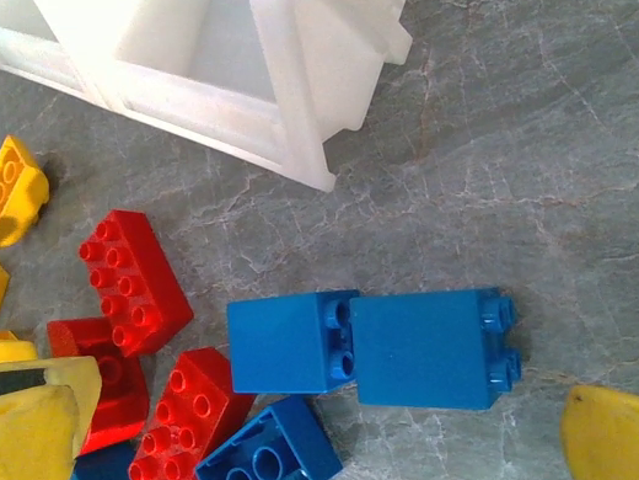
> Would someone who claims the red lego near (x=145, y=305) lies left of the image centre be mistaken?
No.
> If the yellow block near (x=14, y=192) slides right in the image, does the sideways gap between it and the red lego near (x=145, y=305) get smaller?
Yes.
